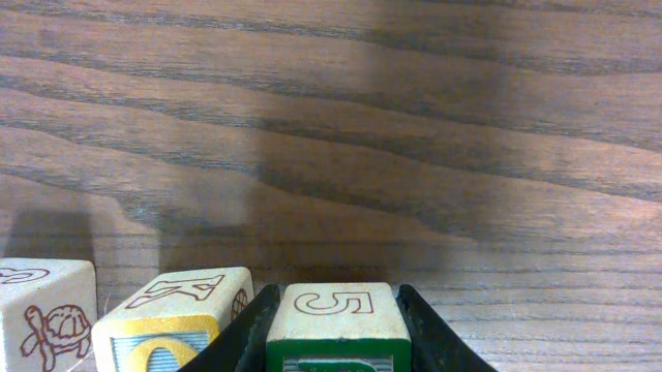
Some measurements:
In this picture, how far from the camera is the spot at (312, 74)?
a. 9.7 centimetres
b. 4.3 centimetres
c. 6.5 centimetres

a

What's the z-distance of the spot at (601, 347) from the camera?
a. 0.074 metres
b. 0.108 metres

b

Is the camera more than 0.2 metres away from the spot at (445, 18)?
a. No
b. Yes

a

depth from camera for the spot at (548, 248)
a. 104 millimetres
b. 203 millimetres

a

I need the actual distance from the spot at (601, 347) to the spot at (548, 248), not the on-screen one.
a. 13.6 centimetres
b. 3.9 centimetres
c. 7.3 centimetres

b

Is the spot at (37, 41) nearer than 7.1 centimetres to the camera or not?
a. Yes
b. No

b

